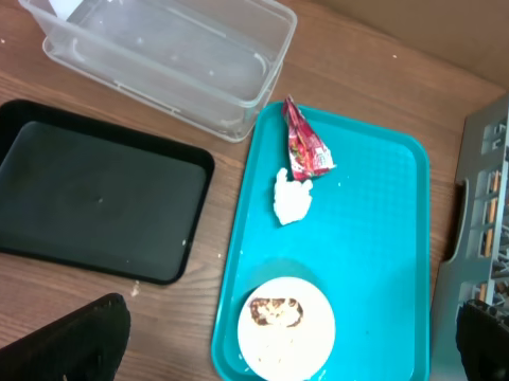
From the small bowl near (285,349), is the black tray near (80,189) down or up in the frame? up
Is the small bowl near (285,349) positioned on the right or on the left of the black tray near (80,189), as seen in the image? right
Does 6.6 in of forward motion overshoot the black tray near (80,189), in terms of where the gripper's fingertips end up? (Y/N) N
